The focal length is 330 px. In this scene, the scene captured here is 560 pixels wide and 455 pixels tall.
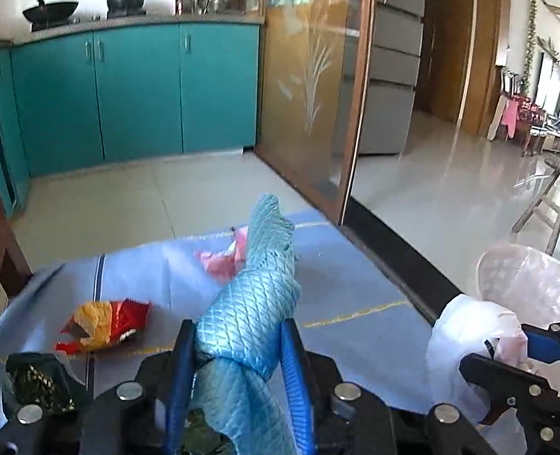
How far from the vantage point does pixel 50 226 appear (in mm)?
1098

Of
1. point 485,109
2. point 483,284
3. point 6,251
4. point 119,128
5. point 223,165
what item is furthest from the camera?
point 485,109

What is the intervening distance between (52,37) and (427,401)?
1766mm

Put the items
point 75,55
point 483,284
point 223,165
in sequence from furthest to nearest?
point 223,165 → point 75,55 → point 483,284

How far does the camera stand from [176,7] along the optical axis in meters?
1.564

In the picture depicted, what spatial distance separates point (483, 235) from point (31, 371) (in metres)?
1.714

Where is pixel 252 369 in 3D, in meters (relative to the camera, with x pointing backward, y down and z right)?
(-0.109, 0.049, -0.009)

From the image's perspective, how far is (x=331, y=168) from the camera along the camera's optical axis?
1.287m

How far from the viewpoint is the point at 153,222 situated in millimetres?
1198

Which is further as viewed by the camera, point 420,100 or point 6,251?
point 420,100

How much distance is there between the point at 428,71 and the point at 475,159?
2316 mm

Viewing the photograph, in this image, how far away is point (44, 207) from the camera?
120.8 centimetres

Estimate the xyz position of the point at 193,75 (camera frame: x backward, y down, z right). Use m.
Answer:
(-1.523, -0.774, -0.412)

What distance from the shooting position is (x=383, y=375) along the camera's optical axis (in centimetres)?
25.1

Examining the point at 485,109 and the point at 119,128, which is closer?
the point at 119,128

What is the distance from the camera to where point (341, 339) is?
0.283 metres

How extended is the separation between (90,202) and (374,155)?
5.726ft

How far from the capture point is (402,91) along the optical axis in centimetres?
194.5

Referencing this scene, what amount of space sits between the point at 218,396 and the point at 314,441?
4.5 centimetres

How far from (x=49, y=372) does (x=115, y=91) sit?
1.562 m

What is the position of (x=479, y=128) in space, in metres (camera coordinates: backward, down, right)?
(-3.670, -1.302, 2.638)

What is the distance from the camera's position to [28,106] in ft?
3.885

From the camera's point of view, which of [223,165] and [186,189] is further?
[223,165]
